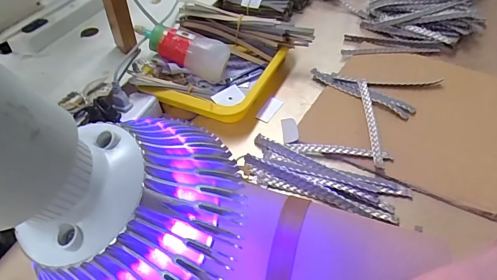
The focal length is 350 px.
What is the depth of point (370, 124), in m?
0.51
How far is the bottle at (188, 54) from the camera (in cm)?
58.5
